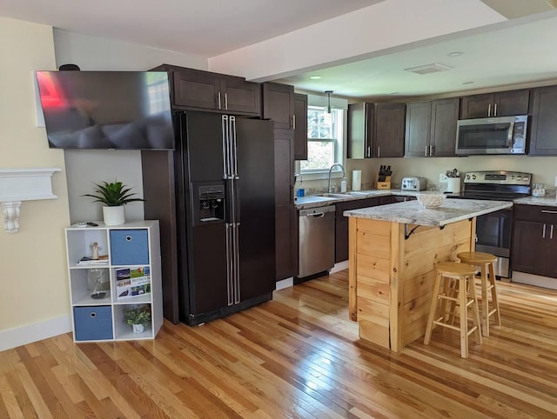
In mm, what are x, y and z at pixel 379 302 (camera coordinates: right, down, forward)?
(758, 693, 2852)

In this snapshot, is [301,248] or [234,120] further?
[301,248]

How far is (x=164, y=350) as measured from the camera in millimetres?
2842

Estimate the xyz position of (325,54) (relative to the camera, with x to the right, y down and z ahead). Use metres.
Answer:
(0.36, -1.18, 2.89)

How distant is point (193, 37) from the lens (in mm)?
3174

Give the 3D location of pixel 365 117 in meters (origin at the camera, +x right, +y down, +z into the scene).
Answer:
(1.24, -1.30, 5.39)

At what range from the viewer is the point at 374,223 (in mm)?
2832

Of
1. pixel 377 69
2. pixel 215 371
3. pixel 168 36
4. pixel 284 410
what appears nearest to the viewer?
pixel 284 410

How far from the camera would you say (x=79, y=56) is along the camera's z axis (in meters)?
3.11

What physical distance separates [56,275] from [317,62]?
106 inches

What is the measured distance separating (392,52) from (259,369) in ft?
7.71

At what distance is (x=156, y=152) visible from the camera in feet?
10.6

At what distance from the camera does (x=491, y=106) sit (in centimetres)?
465

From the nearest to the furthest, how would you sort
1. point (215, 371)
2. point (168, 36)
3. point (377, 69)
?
point (215, 371) → point (168, 36) → point (377, 69)

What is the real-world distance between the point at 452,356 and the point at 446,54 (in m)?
2.50

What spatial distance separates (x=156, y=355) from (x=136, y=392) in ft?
1.45

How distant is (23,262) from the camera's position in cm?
291

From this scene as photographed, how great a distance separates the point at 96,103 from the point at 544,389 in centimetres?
356

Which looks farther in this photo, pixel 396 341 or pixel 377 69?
pixel 377 69

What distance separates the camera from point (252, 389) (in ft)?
7.76

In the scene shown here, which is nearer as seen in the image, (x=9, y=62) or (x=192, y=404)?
(x=192, y=404)

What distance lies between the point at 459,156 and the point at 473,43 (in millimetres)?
2199

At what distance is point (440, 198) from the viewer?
302 cm
